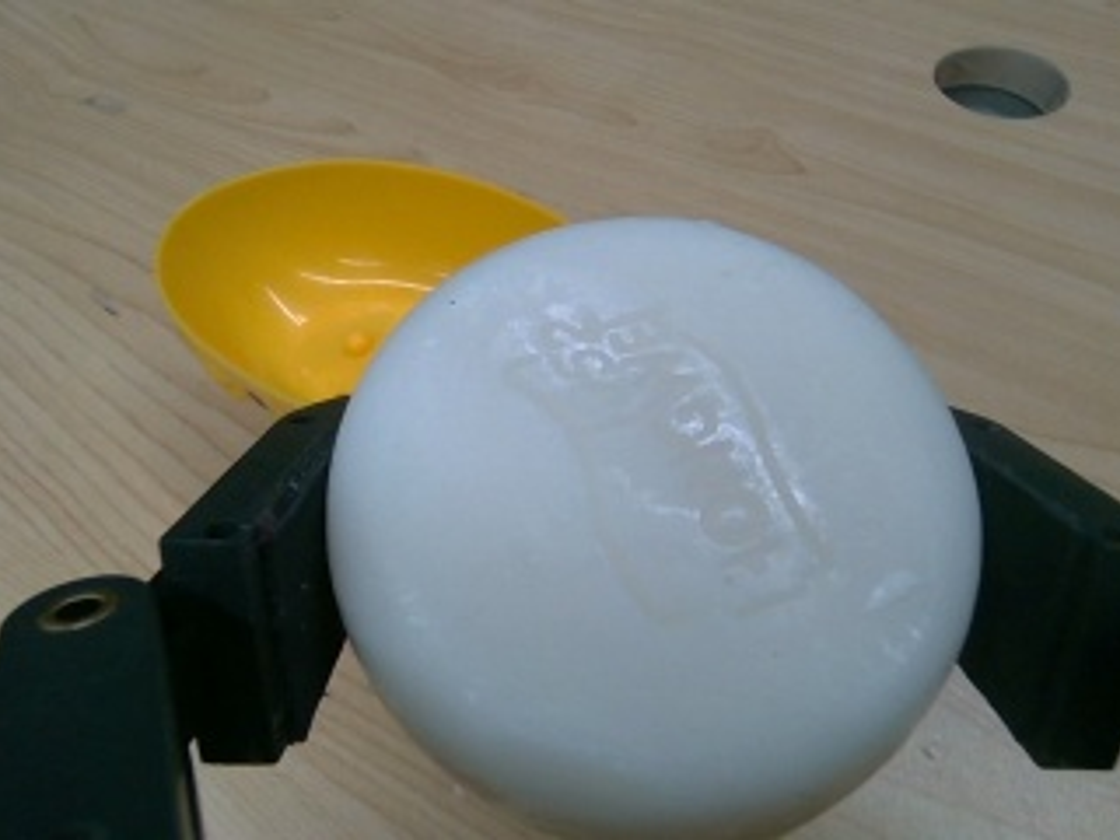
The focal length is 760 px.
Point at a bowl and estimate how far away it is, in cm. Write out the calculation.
Location: (306, 253)
Opposite edges: (196, 356), (430, 168)
Span in pixels = √((430 - 196)² + (356 - 168)²) = 300 px
Real span ≈ 7.5 cm
Depth = focal length × real span / span in pixels = 760 × 7.5 / 300 = 19.0 cm
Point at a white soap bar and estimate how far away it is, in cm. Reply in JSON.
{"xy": [656, 509], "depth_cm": 6.1}
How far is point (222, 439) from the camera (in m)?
0.22
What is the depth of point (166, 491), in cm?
21.1
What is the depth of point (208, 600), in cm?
6.5
